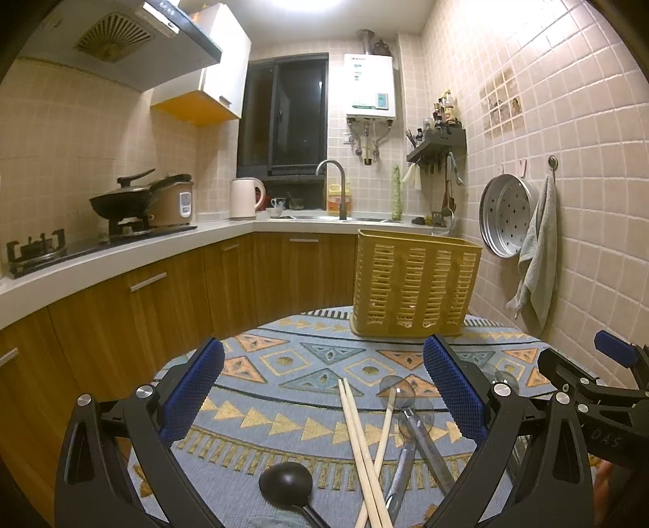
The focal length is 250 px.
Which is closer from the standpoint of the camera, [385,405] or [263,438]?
[263,438]

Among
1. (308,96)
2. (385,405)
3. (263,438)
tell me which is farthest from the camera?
(308,96)

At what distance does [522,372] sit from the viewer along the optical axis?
0.802 feet

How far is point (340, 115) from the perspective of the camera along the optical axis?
156.4 cm

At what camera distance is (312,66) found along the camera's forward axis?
1499 millimetres

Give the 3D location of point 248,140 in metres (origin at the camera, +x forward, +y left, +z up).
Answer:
(1.724, 0.598, 1.010)

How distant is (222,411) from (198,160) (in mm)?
1740

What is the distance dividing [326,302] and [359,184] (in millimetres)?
896

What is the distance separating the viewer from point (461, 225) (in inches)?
42.12

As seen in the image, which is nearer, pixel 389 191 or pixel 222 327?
pixel 222 327

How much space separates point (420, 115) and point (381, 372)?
1694 mm

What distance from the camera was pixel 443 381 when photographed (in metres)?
0.084

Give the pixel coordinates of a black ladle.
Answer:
(286, 485)

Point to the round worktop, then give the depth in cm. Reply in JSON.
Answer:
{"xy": [283, 410], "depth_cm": 21.0}

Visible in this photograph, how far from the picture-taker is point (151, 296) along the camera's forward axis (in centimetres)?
53.7

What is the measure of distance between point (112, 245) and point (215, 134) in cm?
129.4

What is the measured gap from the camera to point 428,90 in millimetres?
1288

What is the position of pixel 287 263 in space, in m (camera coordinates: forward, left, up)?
(1.257, 0.189, 0.027)

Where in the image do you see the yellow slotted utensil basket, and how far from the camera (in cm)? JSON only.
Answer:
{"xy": [413, 284], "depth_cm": 33.2}

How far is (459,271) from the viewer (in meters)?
0.327
